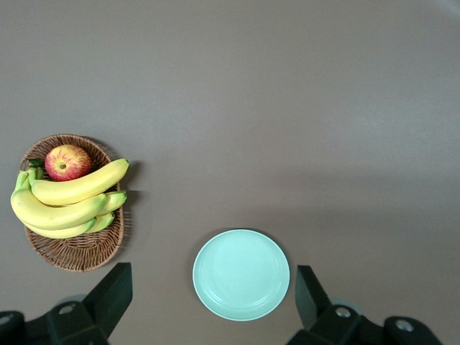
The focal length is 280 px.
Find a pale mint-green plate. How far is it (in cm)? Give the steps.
Position in the image: (240, 267)
Edges: (192, 275), (289, 275)
Apparent size = 289 - 192 = 97 px
Actual size ≈ 20.0 cm
Distance from the camera = focal length * actual size / apparent size = 280 * 20.0 / 97 = 57.7 cm
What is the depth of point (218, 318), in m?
0.61
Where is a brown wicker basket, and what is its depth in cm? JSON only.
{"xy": [83, 253], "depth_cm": 58.7}
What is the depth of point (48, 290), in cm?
61.1
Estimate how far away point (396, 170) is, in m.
0.56
